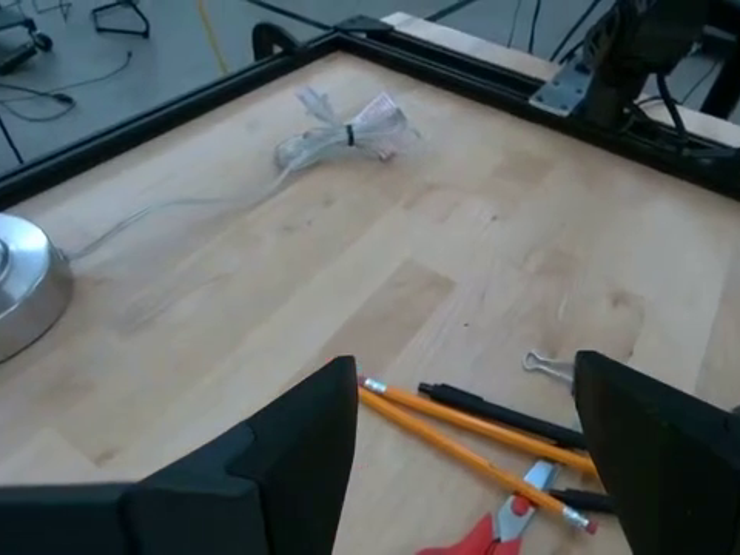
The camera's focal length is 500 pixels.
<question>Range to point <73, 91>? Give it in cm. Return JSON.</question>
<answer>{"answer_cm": 232.3}</answer>
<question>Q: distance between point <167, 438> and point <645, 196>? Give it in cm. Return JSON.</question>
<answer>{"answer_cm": 47.1}</answer>
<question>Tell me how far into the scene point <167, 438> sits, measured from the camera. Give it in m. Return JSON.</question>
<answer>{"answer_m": 0.305}</answer>
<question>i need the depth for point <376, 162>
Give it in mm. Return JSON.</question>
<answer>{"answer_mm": 508}</answer>
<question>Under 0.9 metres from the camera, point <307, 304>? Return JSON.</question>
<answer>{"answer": true}</answer>
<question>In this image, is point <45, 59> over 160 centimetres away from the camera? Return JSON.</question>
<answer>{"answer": true}</answer>
